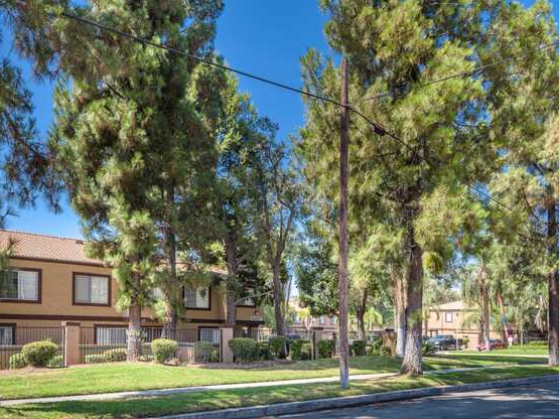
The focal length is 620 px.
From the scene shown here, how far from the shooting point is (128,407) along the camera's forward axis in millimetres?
12543

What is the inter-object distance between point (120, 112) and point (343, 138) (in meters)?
10.2

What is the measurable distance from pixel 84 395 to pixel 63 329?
8.56m

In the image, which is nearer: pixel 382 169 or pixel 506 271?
pixel 382 169

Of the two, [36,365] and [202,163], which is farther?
[202,163]

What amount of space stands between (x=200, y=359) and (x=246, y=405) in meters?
12.3

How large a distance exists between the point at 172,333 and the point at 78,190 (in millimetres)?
13569

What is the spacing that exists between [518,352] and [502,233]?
24.5m

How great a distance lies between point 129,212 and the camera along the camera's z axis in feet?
78.3

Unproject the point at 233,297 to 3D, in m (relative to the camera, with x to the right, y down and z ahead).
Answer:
(-2.50, 4.75, 33.48)

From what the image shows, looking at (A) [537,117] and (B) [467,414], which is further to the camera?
(A) [537,117]

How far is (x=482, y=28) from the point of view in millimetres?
19668

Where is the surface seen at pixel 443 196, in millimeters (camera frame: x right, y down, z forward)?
(4651, -357, 17667)

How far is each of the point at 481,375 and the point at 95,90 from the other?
58.3 feet

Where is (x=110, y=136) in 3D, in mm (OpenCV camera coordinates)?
(-6644, -2867, 24363)

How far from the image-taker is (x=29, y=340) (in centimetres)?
2720

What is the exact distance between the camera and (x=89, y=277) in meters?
33.6

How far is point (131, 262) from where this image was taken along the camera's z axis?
24402 mm

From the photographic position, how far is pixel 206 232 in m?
27.6

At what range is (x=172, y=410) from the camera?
12.4 m

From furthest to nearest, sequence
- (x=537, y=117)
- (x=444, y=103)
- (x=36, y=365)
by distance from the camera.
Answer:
(x=537, y=117) → (x=36, y=365) → (x=444, y=103)

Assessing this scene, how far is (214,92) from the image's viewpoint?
29879mm

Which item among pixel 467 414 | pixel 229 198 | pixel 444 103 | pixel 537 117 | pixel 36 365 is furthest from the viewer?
pixel 229 198
